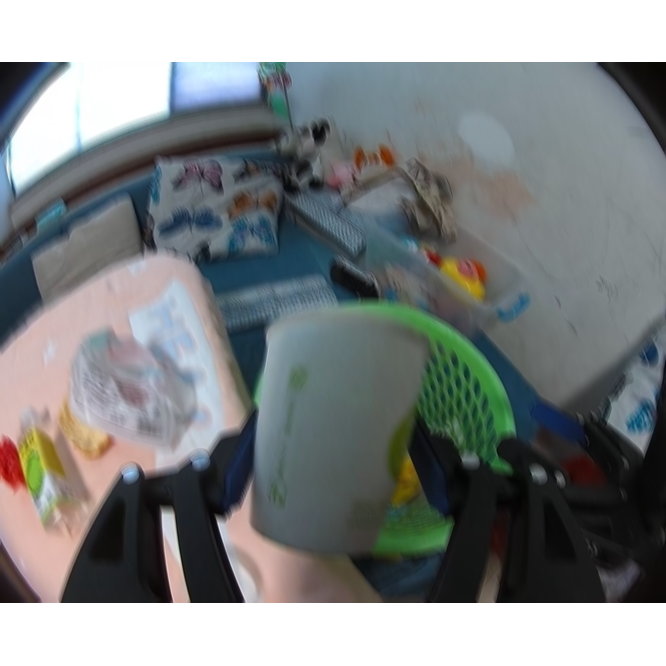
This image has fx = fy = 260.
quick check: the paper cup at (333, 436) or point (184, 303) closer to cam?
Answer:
the paper cup at (333, 436)
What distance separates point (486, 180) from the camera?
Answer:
roughly 21.1 in
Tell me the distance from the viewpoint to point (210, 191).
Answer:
roughly 31.1 in
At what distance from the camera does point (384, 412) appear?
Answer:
roughly 3.0 in
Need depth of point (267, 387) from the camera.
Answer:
roughly 3.4 in
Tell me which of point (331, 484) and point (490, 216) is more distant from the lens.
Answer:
point (490, 216)
